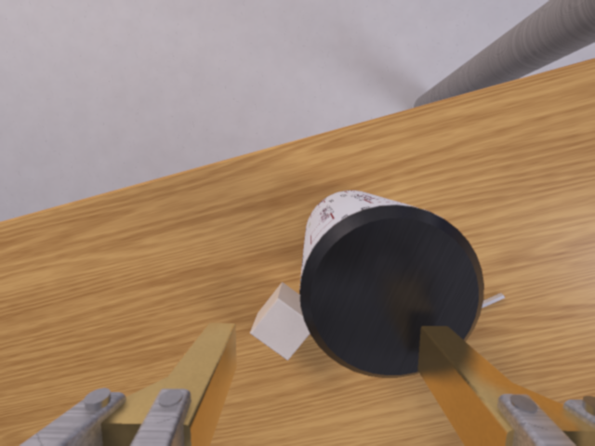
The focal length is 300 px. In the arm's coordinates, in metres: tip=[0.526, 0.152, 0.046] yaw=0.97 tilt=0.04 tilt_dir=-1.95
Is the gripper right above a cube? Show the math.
Cube: pixel (281, 322)
Where the gripper would land: (326, 336)
Gap right in the picture ≈ -0.025 m
Gap up in the picture ≈ -0.041 m (as if seen from straight overhead; perspective puts the point's pixel above the landing spot)
Picture right, in the arm's axes = (cos(yaw), sin(yaw)) = (cos(0.97), sin(0.97)) = (0.565, 0.825)
Picture up, in the arm's axes = (-sin(yaw), cos(yaw)) = (-0.825, 0.565)
Move = gap right × picture right + gap up × picture up = -0.025 × (0.565, 0.825) + (-0.041) × (-0.825, 0.565) = (0.020, -0.044) m
Target = tip + move = (0.526, 0.152) + (0.020, -0.044) = (0.546, 0.108) m
Length of the move = √(0.020² + (-0.044)²) = 0.048 m
Lined up (within 0.02 m)? 0.048 ≥ 0.02, so no
